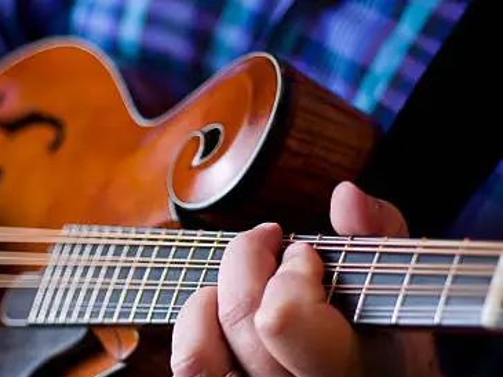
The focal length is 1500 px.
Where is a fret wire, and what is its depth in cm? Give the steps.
Position in the image: (75, 279)
Opposite edges: (62, 321), (83, 227)
Apparent span = sqrt((83 - 62)^2 + (321 - 227)^2) = 96 px
Actual span: about 3.8 cm
Distance from the camera = focal length * actual span / apparent span = 1500 * 3.8 / 96 = 59.4 cm
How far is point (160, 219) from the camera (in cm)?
57.9
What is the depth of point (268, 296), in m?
0.468
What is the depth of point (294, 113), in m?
0.537
